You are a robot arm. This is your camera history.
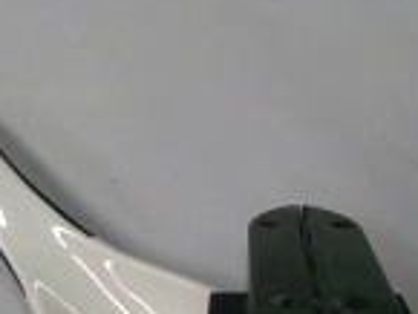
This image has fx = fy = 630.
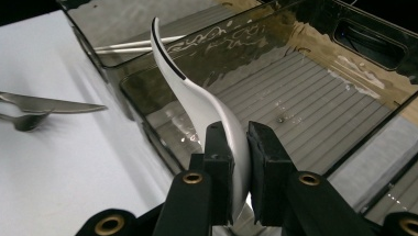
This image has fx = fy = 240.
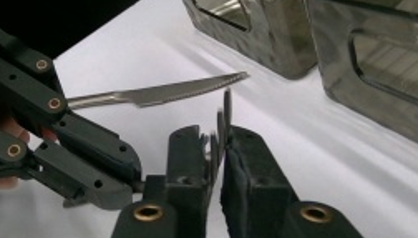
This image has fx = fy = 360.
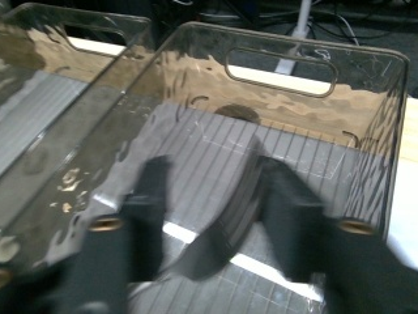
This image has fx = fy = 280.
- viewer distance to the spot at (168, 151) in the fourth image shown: 9 in
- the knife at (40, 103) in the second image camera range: 11 in
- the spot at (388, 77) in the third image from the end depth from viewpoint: 10 in
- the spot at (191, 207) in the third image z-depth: 3 in
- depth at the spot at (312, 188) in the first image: 5 in
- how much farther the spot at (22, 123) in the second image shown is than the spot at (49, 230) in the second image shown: 3 in
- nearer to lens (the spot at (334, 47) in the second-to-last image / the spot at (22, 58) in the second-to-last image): the spot at (22, 58) in the second-to-last image
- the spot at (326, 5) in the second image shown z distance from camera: 11 in
